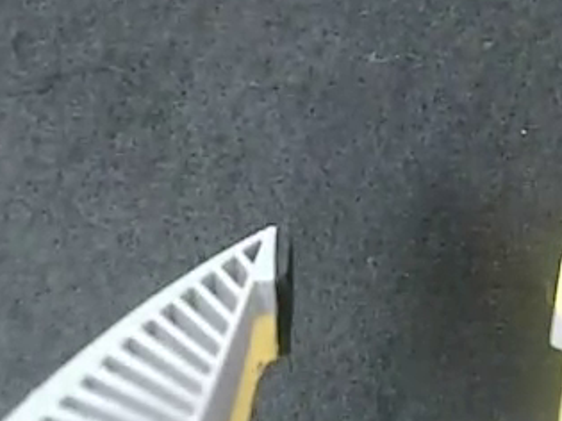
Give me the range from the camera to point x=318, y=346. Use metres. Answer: 0.16 metres
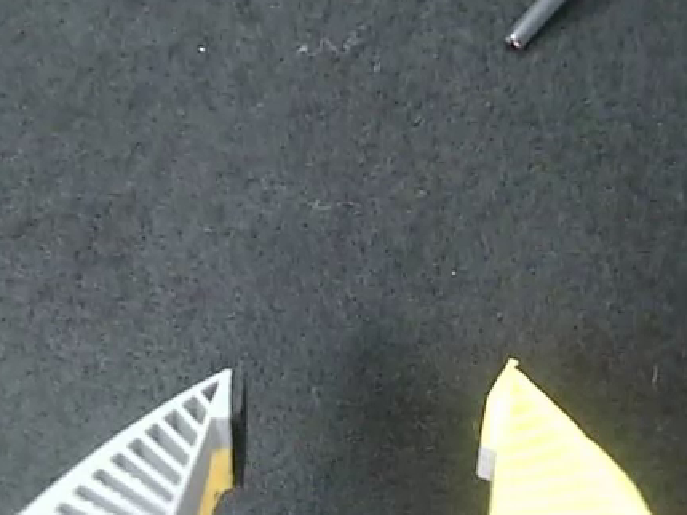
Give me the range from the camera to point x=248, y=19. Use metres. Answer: 0.16 metres
